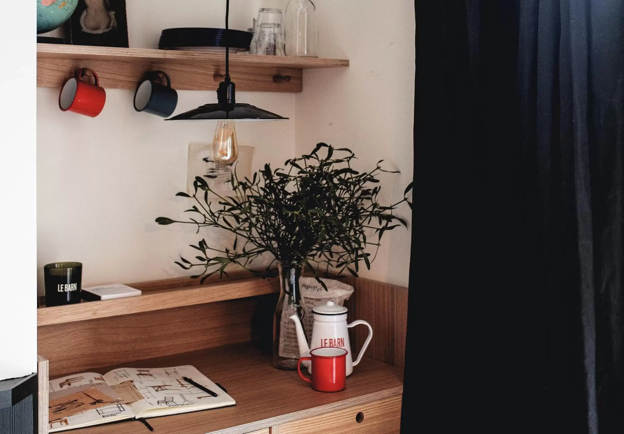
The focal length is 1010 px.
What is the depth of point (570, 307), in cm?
184.8
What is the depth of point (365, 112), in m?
2.401
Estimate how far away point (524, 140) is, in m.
1.916
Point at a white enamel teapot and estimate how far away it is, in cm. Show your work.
Position in the image: (330, 332)
Edges: (290, 318), (370, 342)
Size in pixels = √((370 - 290)² + (342 - 318)²) = 84 px
Actual size ≈ 18.2 cm
Depth = focal length · actual size / size in pixels = 1010 · 18.2 / 84 = 218.8 cm
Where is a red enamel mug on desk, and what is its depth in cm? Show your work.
Position in the image: (326, 368)
Edges: (323, 391), (329, 347)
Size in pixels = √((329 - 323)² + (391 - 347)²) = 44 px
Actual size ≈ 9.5 cm
Depth = focal length · actual size / size in pixels = 1010 · 9.5 / 44 = 218.1 cm
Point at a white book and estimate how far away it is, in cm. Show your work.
Position in the image: (108, 292)
Edges: (81, 294), (140, 291)
Size in pixels = √((140 - 81)² + (294 - 291)²) = 59 px
Actual size ≈ 13.0 cm
Depth = focal length · actual size / size in pixels = 1010 · 13.0 / 59 = 222.5 cm
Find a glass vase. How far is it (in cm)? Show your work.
Position in the image: (283, 319)
Edges: (284, 370), (289, 264)
Size in pixels = √((289 - 284)² + (370 - 264)²) = 106 px
Actual size ≈ 24.1 cm
Depth = focal length · actual size / size in pixels = 1010 · 24.1 / 106 = 229.6 cm
